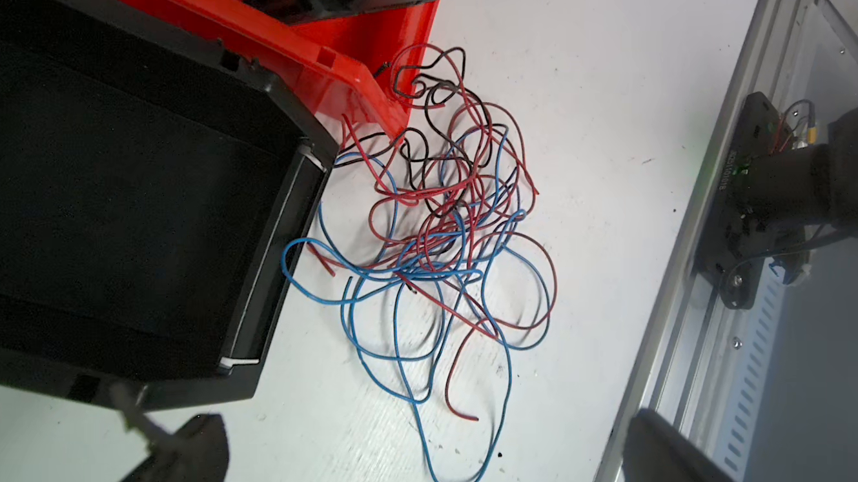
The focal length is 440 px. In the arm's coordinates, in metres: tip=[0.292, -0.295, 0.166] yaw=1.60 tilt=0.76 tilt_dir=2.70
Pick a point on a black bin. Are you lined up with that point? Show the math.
Black bin: pixel (70, 176)
Going straight down, the gripper lands at: (311, 339)
Error right in the image ≈ -0.113 m
Error up in the image ≈ 0.074 m
Image right, in the arm's axes = (cos(yaw), sin(yaw)) = (cos(1.60), sin(1.60)) = (-0.029, 1.000)
Image up, in the arm's axes = (-sin(yaw), cos(yaw)) = (-1.000, -0.029)
Move = error right × image right + error up × image up = -0.113 × (-0.029, 1.000) + 0.074 × (-1.000, -0.029) = (-0.071, -0.115) m
New position = tip + move = (0.292, -0.295) + (-0.071, -0.115) = (0.221, -0.410) m
Length of the move = √((-0.071)² + (-0.115)²) = 0.135 m
Lined up (within 0.02 m)? 0.135 ≥ 0.02, so no
